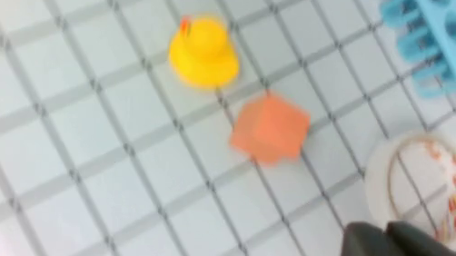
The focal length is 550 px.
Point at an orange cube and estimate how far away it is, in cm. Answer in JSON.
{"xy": [271, 128], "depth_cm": 36.5}
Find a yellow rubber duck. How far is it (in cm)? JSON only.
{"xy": [203, 55], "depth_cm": 36.8}
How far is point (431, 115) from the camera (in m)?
0.464
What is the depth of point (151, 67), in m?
0.386
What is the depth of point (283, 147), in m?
0.365
